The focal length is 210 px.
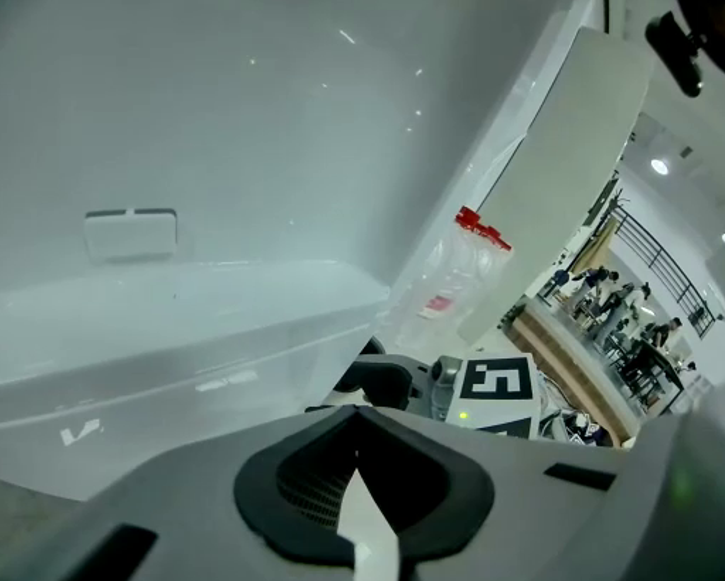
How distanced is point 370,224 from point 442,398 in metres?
0.148

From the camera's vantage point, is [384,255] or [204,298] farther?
[384,255]

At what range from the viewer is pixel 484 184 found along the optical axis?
89.0cm

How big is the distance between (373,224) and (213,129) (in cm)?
8.5

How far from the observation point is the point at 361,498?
1.067 ft

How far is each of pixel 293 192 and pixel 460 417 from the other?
15.6 cm

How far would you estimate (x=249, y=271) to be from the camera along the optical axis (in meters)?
0.084

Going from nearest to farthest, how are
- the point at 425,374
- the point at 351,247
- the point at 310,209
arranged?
the point at 310,209 < the point at 351,247 < the point at 425,374

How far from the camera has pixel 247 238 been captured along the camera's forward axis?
0.260ft

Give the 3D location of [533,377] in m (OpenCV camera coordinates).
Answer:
(0.123, 0.061, 0.124)

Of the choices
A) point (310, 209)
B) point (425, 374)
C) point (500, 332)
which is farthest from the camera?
point (500, 332)

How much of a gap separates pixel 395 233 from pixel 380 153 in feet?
0.140

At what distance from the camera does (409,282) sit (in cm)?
14.4

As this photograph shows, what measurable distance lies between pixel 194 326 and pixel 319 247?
0.068 metres

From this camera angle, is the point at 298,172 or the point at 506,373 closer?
the point at 298,172

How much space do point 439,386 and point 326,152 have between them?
7.35 inches

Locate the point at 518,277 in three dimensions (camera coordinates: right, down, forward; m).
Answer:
(0.692, -0.064, 0.835)

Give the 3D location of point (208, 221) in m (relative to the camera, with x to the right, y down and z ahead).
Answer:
(-0.054, -0.025, 0.064)

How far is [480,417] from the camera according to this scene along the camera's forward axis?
113mm

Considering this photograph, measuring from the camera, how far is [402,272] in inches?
5.06

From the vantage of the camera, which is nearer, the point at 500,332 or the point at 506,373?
the point at 506,373

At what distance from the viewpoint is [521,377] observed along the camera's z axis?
12.9cm

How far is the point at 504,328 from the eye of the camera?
1.464m
